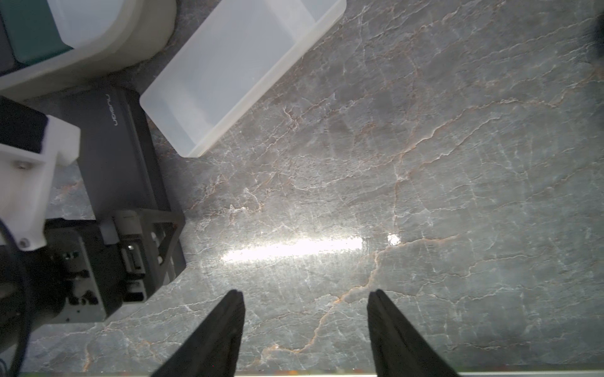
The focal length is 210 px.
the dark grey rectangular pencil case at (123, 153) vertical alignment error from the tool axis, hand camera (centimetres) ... 2 up
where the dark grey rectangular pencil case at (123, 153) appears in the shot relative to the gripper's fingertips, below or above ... above
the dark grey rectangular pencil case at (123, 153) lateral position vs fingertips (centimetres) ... 17 left
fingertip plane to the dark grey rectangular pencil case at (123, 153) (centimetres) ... 13
